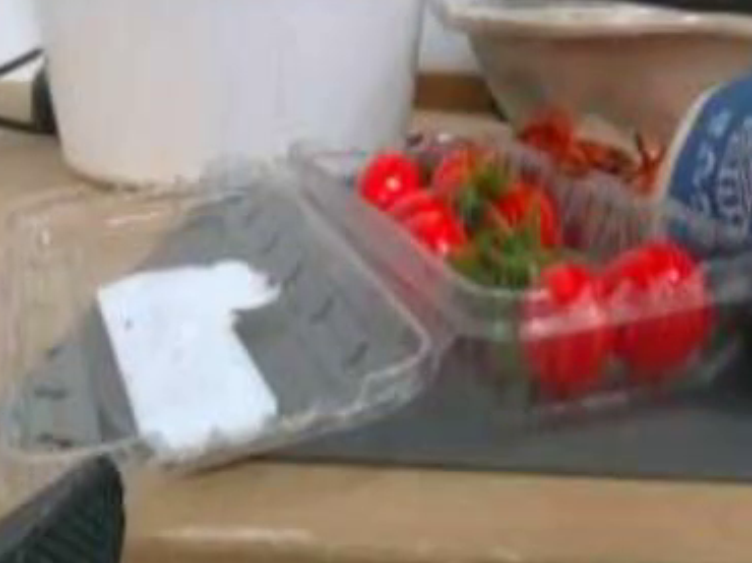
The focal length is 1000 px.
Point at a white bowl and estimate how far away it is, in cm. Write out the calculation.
Location: (196, 49)
Opposite edges: (47, 58), (415, 58)
Apparent span = 415 − 47 = 368 px
True span ≈ 17.8 cm
Depth = focal length × true span / apparent span = 1000 × 17.8 / 368 = 48.4 cm
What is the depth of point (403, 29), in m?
0.50
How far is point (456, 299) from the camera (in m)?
0.24
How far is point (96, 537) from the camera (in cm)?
10.8
